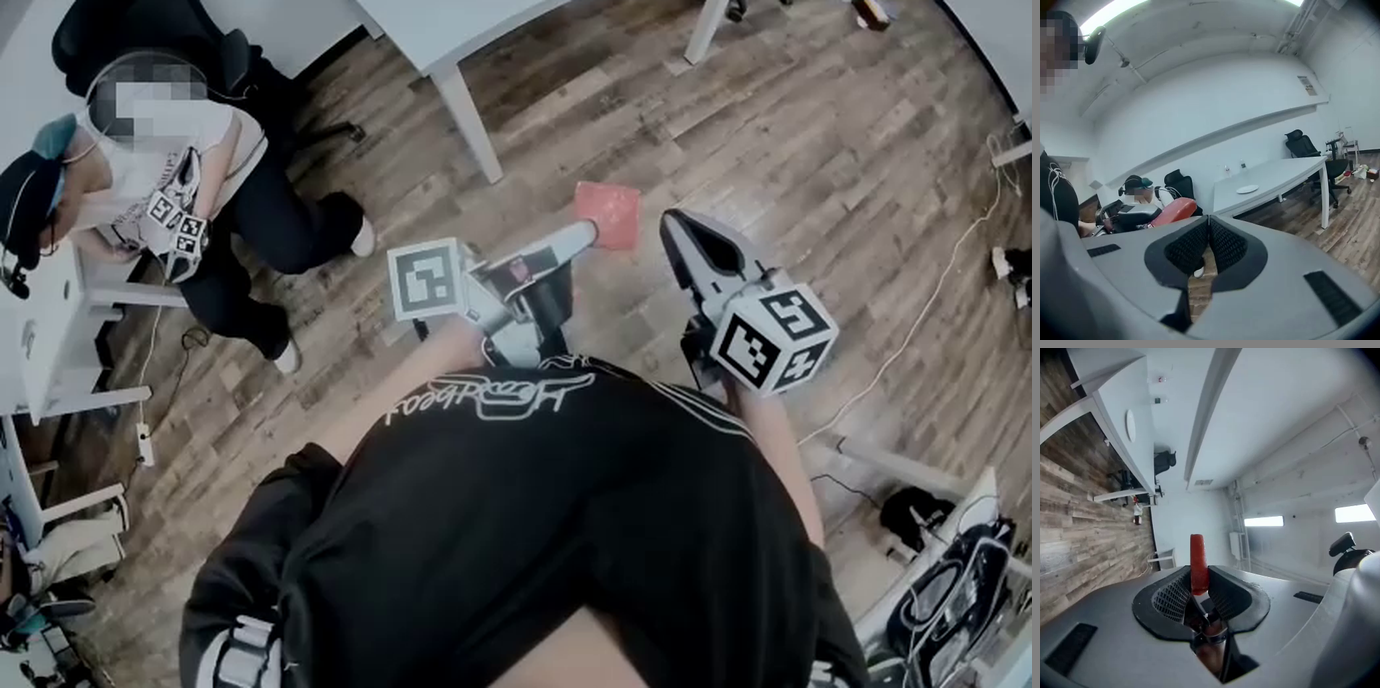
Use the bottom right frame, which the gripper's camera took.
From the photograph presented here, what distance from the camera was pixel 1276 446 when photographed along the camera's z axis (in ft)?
5.288

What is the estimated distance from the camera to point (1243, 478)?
9.615 feet

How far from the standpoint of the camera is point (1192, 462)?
2038 millimetres

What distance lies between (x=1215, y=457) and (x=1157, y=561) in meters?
3.486

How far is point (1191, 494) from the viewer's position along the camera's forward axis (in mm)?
3566

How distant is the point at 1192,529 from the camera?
3475 millimetres

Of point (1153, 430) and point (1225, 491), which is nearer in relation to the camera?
point (1153, 430)

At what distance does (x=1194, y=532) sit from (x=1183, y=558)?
1002mm

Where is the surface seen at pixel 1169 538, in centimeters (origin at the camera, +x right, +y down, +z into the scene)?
(-138.2, 72.4, 320.4)

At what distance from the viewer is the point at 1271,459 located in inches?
75.47

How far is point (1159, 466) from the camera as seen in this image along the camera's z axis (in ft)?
5.232

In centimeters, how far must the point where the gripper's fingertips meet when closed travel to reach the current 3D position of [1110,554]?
149.7

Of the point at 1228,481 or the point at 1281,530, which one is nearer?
the point at 1281,530

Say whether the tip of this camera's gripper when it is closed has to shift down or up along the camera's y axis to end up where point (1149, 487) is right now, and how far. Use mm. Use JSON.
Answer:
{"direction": "up", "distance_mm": 331}

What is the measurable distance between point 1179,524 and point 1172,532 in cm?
37.5

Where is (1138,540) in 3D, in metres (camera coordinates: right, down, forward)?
(-1.597, 0.529, 1.901)

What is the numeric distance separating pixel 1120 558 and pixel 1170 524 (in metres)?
2.207

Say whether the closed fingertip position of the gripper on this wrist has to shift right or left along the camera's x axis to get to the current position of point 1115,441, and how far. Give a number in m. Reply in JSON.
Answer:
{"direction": "left", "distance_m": 0.381}

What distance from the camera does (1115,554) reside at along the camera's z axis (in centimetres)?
97.5

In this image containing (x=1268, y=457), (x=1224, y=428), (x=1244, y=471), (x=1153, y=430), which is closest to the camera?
(x=1153, y=430)

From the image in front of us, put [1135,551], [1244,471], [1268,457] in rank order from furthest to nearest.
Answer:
1. [1244,471]
2. [1268,457]
3. [1135,551]

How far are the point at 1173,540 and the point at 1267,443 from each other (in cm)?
362.6

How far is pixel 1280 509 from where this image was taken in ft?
7.174

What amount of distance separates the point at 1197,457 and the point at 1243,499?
7.078 feet

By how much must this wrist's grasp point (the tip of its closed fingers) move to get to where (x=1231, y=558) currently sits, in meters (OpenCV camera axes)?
(0.893, 1.581, 3.775)

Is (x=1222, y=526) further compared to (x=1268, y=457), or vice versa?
(x=1222, y=526)

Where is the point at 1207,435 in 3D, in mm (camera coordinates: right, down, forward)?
(-2, -1204, 1223)
